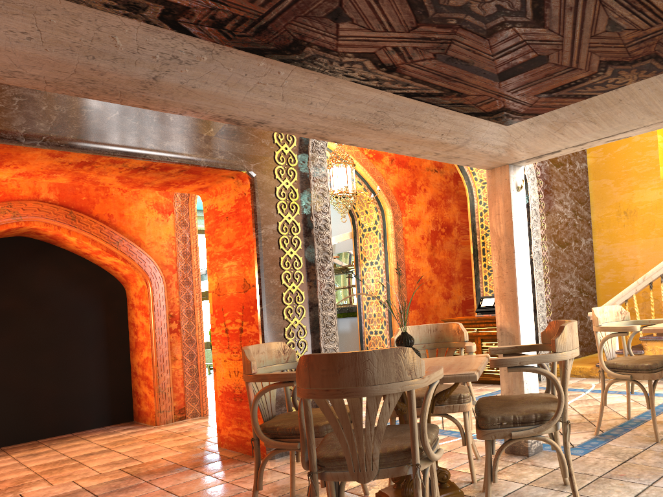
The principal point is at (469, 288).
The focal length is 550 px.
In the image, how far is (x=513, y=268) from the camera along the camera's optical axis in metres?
4.65

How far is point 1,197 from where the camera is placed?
20.7 feet

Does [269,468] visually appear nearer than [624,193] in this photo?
Yes

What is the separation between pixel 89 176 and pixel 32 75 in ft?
9.68

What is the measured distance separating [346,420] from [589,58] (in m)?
2.18

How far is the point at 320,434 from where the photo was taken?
134 inches

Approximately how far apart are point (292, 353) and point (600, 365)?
2.76 m

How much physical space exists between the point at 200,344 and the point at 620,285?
6757 millimetres

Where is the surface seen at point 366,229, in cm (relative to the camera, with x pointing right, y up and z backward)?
(-199, 117, -1103)

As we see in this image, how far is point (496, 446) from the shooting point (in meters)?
5.01

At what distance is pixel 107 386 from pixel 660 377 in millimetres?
7285

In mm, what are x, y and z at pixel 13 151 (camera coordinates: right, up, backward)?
(-3317, 997, -4033)

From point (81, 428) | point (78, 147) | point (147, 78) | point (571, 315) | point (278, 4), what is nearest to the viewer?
point (278, 4)

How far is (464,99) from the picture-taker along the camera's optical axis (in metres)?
3.29

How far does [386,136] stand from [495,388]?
5.21 metres

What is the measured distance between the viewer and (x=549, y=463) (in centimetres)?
438

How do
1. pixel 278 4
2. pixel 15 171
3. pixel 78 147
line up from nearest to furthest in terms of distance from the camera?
pixel 278 4 < pixel 78 147 < pixel 15 171

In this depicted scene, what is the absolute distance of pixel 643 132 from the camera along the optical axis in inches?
157

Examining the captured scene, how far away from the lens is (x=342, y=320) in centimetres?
1267

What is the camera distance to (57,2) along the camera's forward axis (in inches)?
77.8

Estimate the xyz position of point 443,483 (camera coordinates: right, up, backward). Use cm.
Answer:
(-12, -131, -369)

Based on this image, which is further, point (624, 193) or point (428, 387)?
point (624, 193)
